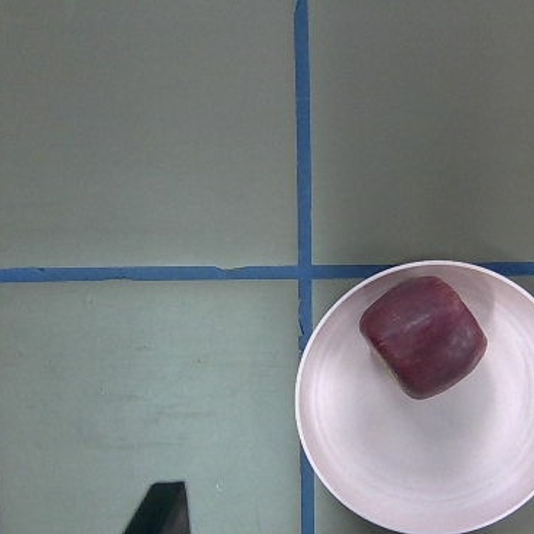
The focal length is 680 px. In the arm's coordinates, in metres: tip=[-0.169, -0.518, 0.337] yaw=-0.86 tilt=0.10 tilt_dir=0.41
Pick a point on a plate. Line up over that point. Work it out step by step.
Plate: pixel (448, 463)
Spot straight below the gripper: (355, 338)
Offset right in the image ≈ 0.067 m
Offset up in the image ≈ -0.095 m
Image right, in the arm's axes = (cos(yaw), sin(yaw)) = (cos(-0.86), sin(-0.86)) = (0.652, -0.758)
Image up, in the arm's axes = (-sin(yaw), cos(yaw)) = (0.758, 0.652)
Move = offset right × image right + offset up × image up = 0.067 × (0.652, -0.758) + (-0.095) × (0.758, 0.652) = (-0.028, -0.113) m
Target = tip + move = (-0.169, -0.518) + (-0.028, -0.113) = (-0.197, -0.631) m
Length of the move = √((-0.028)² + (-0.113)²) = 0.116 m
Lined up to begin with (within 0.02 m)? 0.116 ≥ 0.02, so no
